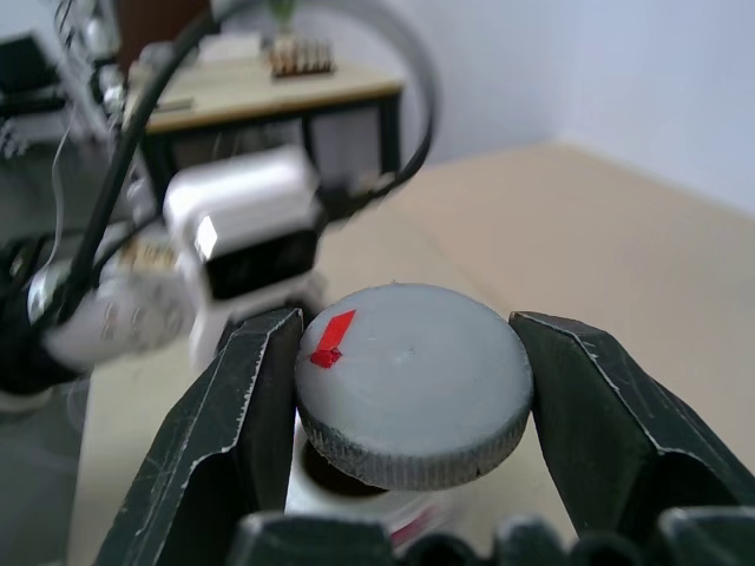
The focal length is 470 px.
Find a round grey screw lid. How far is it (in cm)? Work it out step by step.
Location: (415, 376)
Edges: (296, 387), (532, 387)
Size in the image = 532 - 296 = 236 px
Actual size ≈ 4.4 cm
Distance from the camera = focal length × actual size / size in the image = 470 × 4.4 / 236 = 8.8 cm
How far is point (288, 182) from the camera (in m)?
0.151
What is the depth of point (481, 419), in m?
0.080
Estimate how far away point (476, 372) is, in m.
0.088
